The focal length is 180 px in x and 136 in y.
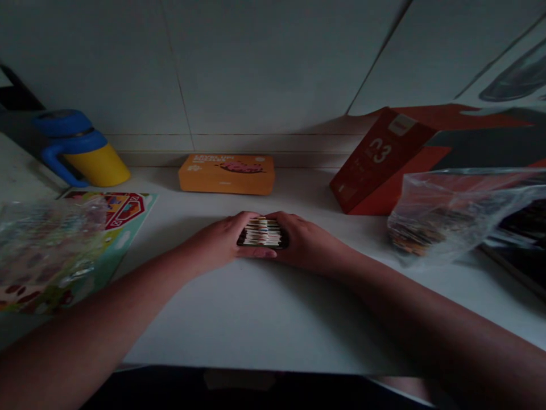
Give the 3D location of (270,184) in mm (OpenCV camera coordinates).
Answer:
(-8, -63, 413)

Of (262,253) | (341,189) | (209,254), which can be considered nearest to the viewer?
(209,254)

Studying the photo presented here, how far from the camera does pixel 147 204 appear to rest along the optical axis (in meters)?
0.351

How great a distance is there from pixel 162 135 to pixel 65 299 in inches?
18.17

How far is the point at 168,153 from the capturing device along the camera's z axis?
0.436m

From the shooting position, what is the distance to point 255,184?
16.03 inches

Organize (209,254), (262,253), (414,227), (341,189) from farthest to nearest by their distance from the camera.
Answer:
1. (341,189)
2. (414,227)
3. (262,253)
4. (209,254)

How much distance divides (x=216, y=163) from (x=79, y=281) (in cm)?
39.0

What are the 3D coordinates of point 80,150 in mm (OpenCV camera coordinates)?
(-393, -151, 276)

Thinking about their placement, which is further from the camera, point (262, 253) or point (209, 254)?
point (262, 253)

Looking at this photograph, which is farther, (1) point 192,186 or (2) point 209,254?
(1) point 192,186

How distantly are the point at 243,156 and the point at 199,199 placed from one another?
190 mm

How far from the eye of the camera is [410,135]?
11.46 inches

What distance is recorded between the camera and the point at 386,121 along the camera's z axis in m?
0.327

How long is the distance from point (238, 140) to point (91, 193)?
41.7 centimetres

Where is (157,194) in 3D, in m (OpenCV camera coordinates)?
(-0.282, -0.035, 0.381)

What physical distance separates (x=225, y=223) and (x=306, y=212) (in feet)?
0.714

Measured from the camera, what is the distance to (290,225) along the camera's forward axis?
28.5 centimetres

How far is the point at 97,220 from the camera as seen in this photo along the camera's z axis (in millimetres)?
281

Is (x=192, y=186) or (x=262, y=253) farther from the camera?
(x=192, y=186)

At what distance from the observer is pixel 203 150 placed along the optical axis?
1.491ft

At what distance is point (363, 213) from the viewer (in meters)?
0.405

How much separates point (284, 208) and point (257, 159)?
0.175m
